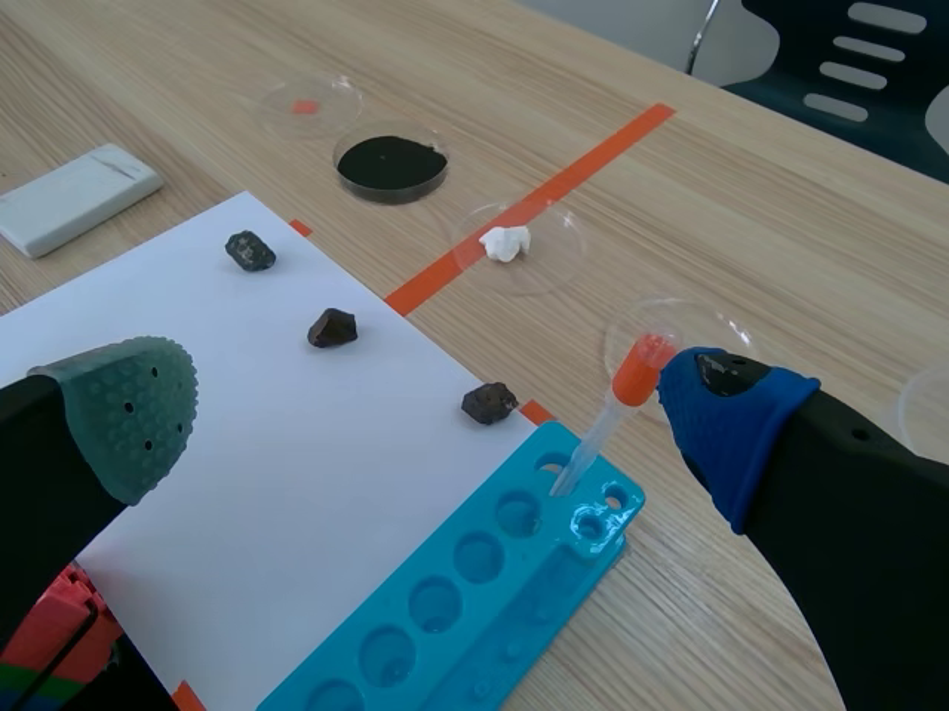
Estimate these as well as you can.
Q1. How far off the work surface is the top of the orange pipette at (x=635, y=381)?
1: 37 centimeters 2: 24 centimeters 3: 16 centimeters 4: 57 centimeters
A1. 3: 16 centimeters

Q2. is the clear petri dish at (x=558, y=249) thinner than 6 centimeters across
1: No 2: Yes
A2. 1: No

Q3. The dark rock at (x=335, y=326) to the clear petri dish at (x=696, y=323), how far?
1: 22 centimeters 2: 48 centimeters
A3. 1: 22 centimeters

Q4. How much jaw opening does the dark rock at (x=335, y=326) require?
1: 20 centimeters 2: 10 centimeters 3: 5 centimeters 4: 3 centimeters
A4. 4: 3 centimeters

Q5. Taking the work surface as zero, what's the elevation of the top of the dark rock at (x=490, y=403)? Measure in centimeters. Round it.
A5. 2 centimeters

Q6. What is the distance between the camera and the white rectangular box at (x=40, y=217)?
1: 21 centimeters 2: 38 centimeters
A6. 2: 38 centimeters

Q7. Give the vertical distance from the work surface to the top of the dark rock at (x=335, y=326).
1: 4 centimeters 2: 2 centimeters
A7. 2: 2 centimeters

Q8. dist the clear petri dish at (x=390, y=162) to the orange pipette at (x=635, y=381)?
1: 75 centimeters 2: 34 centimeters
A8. 2: 34 centimeters

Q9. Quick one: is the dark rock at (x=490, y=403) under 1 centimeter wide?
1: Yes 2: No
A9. 2: No

